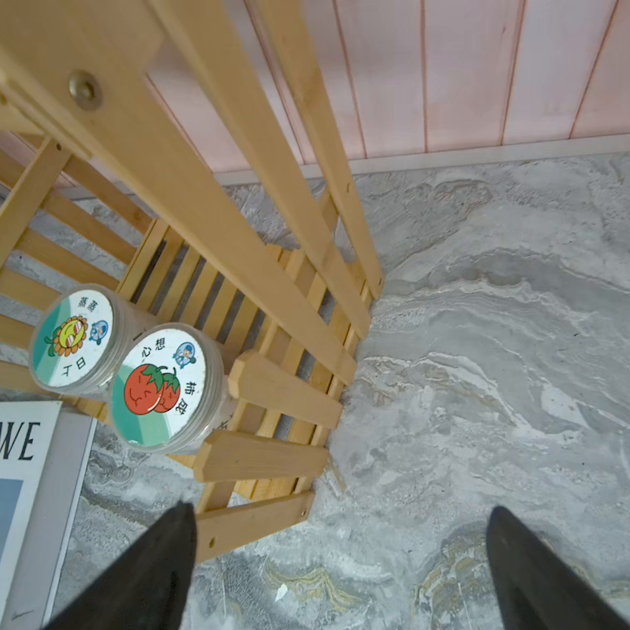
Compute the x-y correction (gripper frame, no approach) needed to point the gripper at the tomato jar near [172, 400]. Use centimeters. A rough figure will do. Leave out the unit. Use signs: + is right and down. [-11, 6]
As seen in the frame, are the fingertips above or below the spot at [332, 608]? above
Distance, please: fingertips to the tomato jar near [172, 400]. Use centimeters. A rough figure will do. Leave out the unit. 18
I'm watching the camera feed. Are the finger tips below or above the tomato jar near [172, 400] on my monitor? below
